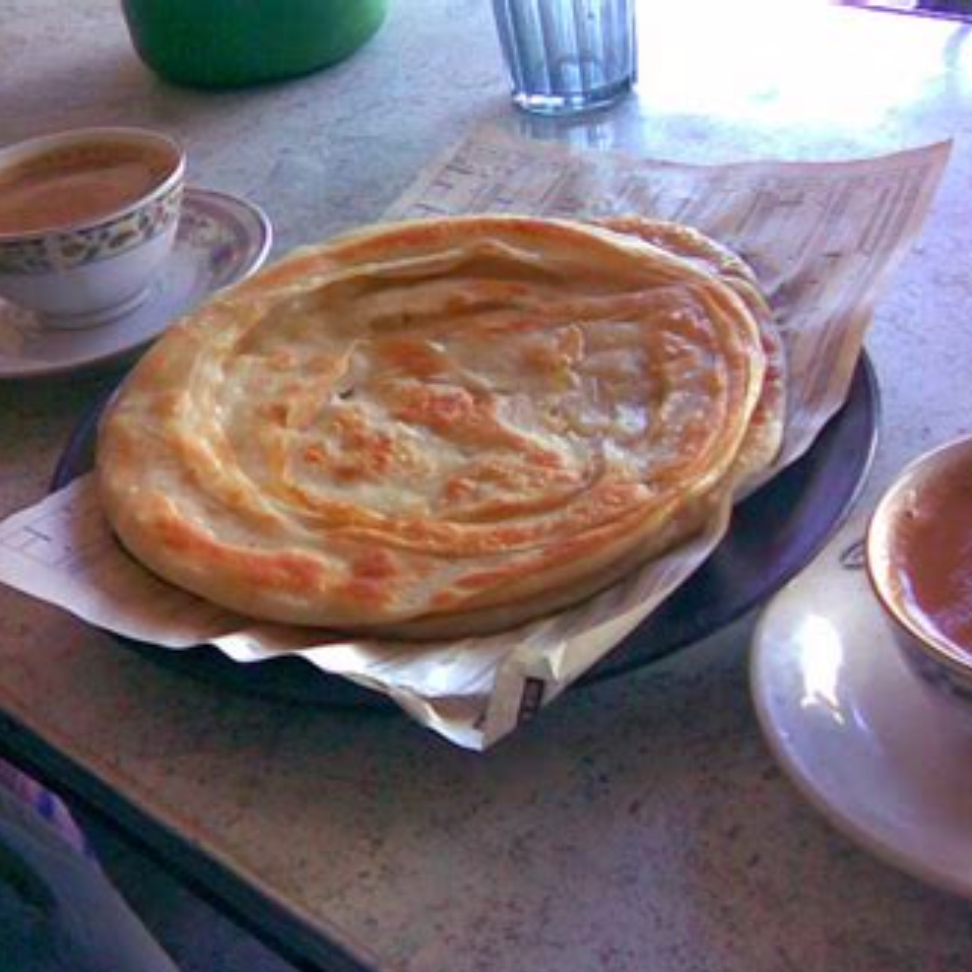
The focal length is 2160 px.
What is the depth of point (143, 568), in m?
0.62
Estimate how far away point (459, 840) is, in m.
0.56
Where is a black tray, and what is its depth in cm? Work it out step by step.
Pixel: (680, 618)
Edges: (137, 648), (846, 512)
Size in the image = √((846 − 137)² + (648 − 512)²) = 722 px
Actual size ≈ 19.9 cm
Depth = focal length × actual size / size in the image = 2160 × 19.9 / 722 = 59.5 cm
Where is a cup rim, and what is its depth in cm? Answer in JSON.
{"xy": [36, 149], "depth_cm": 78.1}
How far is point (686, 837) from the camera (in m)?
0.55
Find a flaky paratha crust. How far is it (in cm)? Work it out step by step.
Pixel: (435, 423)
Edges: (98, 483), (760, 364)
Size in the image = √((760 − 98)² + (483 − 364)²) = 673 px
Actual size ≈ 20.3 cm
Depth = focal length × actual size / size in the image = 2160 × 20.3 / 673 = 65.2 cm
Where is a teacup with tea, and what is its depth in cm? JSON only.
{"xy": [66, 220], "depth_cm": 75.8}
